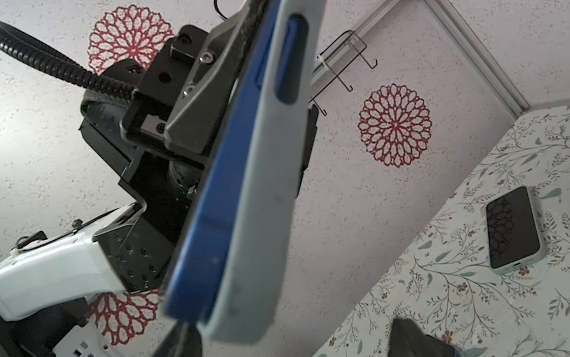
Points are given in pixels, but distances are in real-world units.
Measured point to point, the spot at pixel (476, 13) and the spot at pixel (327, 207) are 49.5 cm apart.
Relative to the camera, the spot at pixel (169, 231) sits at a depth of 29.3 cm.
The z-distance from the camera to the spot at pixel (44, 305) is 38.2 cm.
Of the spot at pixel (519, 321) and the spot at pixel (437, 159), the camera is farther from the spot at pixel (437, 159).
